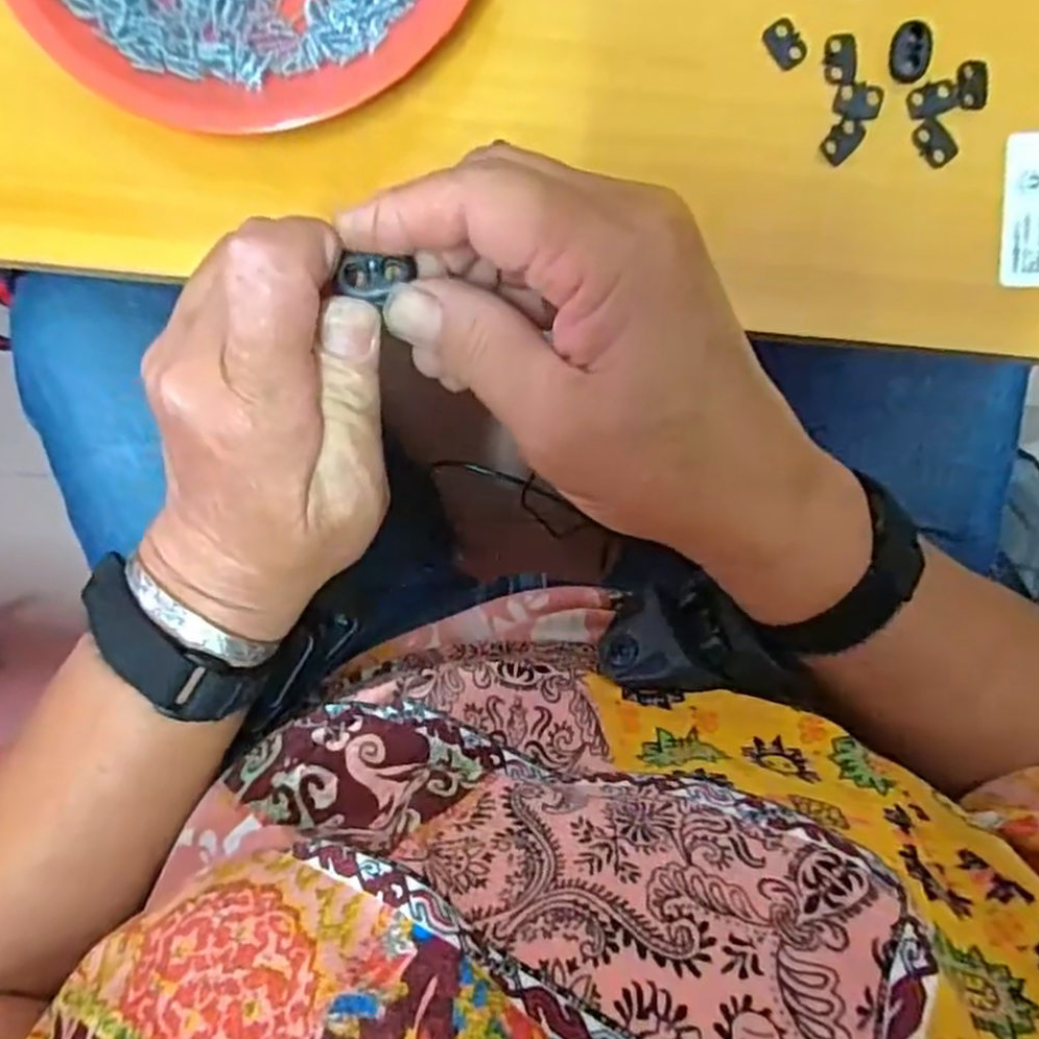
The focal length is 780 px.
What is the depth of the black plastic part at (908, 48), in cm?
30.3
